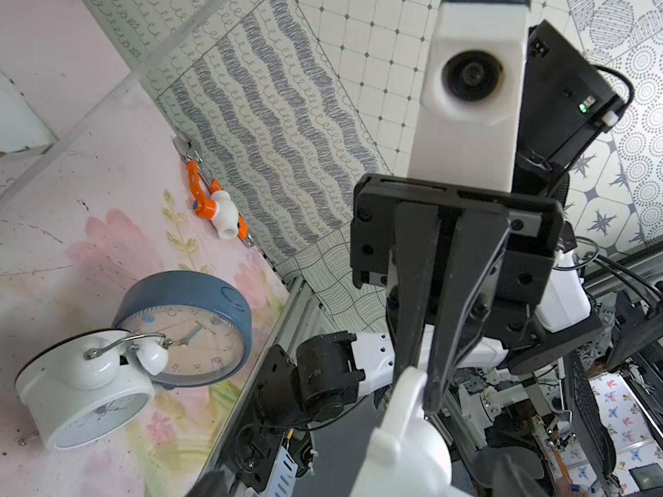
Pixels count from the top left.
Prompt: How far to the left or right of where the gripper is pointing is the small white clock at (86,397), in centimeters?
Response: left by 18.9

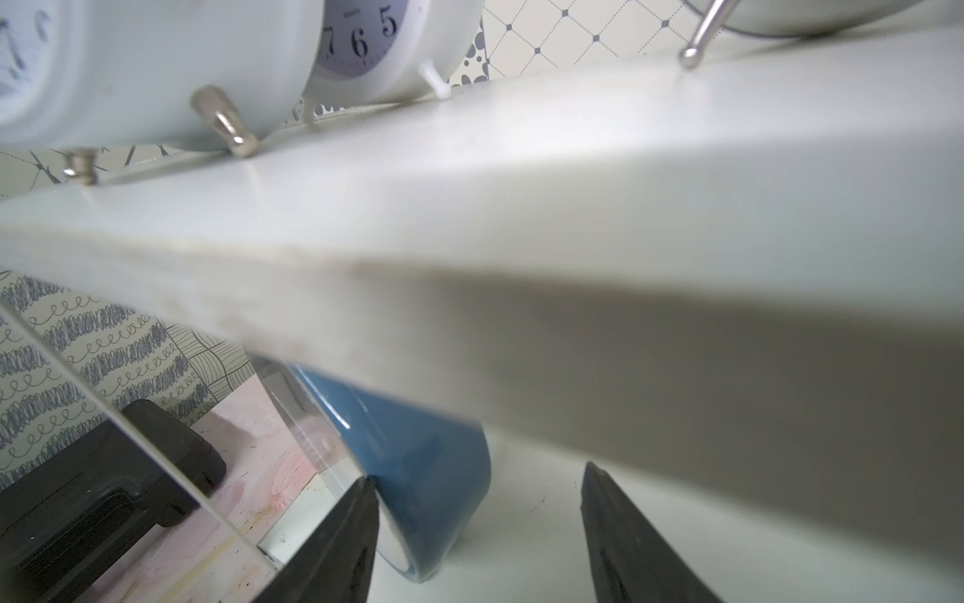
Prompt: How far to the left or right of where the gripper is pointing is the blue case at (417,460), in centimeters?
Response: left by 1.8

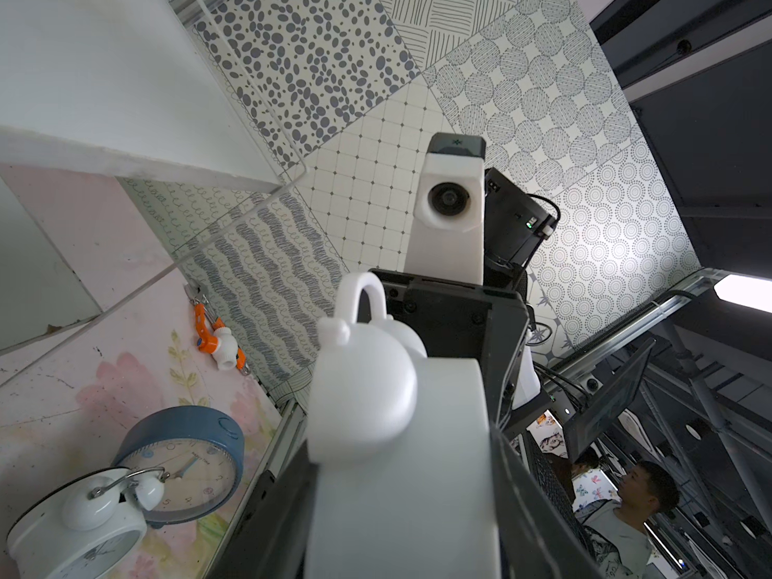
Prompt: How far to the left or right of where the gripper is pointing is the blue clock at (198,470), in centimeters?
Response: left by 21.9

